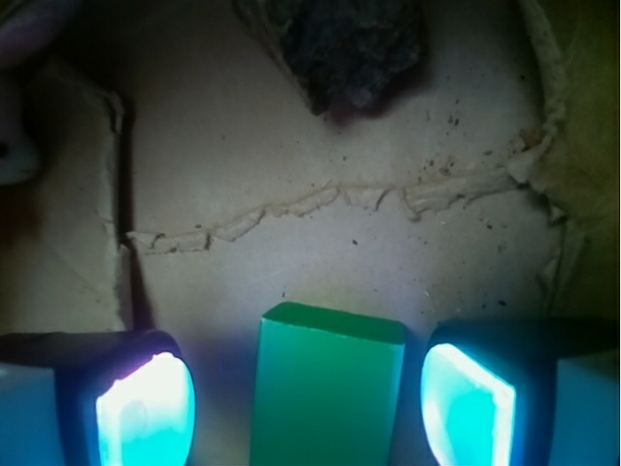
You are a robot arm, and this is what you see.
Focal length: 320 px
Let me know the depth of the surface at <298, 198>. Give it in cm. Digits only.
7.2
How long would a straight line from the surface at <232, 37> to the surface at <202, 229> be, in cm? Digits only.
4.8
Camera-to-surface at <312, 320> range, in cm? Digits only.
6.7
please estimate depth for the surface at <232, 37>
Give it in cm. Digits only.
7.6
Let me know the depth of the surface at <120, 187>. Give it in cm. Digits only.
8.9
